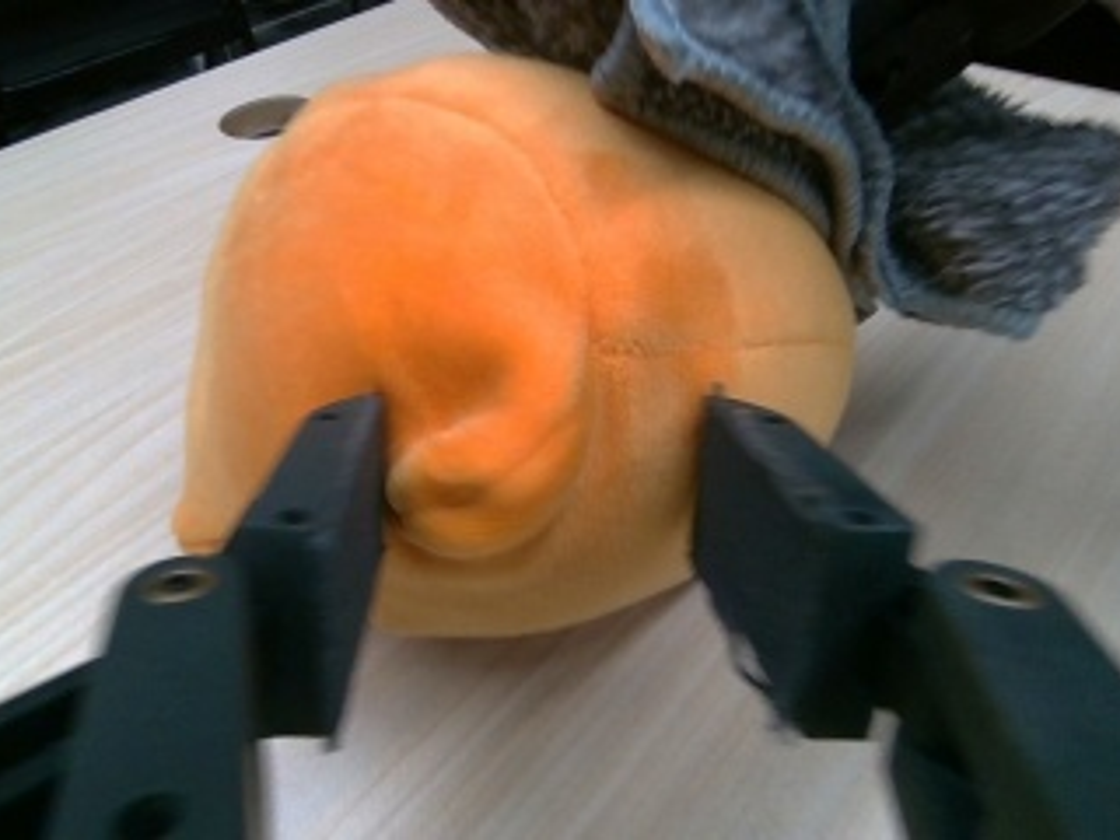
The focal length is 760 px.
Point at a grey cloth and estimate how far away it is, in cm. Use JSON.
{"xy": [960, 201], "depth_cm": 13.2}
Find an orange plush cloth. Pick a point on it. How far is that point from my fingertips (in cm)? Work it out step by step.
Where the fingertips would meet: at (544, 470), depth: about 11.4 cm
Orange plush cloth: at (491, 260), depth: about 9.9 cm
Ahead = object depth - fingertip depth = 9.9 - 11.4 = -1.5 cm
Right of the fingertips: about -0.8 cm
Down from the fingertips: about -2.8 cm
Total distance = sqrt(ahead^2 + right^2 + down^2) = sqrt((-1.5)^2 + (-0.8)^2 + (-2.8)^2) = 3.3 cm
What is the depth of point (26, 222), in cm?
32.4
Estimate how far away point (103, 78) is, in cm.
113.9
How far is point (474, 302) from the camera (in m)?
0.098
